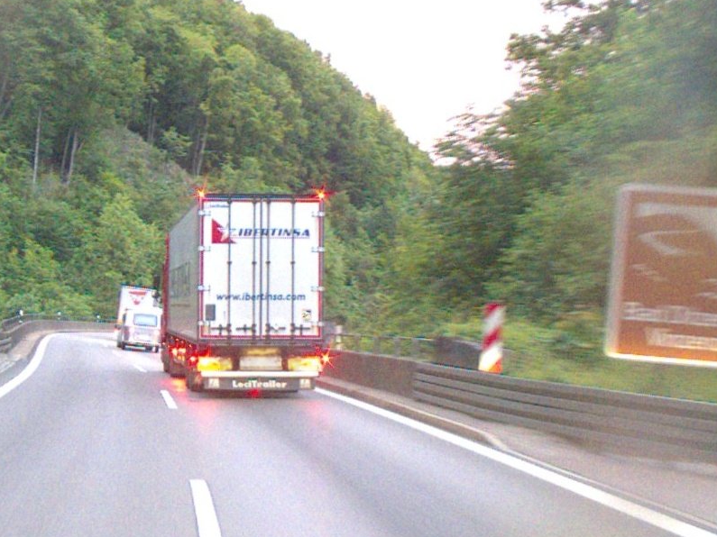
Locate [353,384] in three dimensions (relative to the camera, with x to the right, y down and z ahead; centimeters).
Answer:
(-13, 263, 3476)

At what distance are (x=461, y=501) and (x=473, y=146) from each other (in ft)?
111

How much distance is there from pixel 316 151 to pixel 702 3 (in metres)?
19.5

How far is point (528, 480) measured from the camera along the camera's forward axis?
14905 mm

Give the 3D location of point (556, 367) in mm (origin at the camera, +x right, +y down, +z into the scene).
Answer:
(2836, 1362, 21283)

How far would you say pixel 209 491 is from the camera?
13533mm

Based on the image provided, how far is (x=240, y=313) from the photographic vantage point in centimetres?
2820

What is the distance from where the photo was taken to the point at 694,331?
21.3 meters

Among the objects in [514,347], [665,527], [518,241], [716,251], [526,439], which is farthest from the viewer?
[518,241]

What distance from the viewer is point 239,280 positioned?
2821cm

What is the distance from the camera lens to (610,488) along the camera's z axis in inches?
563

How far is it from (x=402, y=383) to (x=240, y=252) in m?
4.15

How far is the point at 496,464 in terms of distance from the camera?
16611 millimetres

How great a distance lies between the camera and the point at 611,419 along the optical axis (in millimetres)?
18588

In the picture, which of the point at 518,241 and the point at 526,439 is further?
the point at 518,241

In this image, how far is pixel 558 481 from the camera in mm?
14932

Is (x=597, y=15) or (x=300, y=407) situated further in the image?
(x=597, y=15)

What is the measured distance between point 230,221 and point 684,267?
32.4ft

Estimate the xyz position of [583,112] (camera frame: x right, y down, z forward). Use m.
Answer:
(8.11, -5.41, 54.19)

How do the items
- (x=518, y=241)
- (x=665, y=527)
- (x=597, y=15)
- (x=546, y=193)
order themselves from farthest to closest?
(x=597, y=15) > (x=546, y=193) > (x=518, y=241) > (x=665, y=527)

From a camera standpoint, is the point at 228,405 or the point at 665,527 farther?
the point at 228,405

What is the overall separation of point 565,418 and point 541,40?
45.3 meters

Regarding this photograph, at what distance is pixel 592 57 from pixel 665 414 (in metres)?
39.8
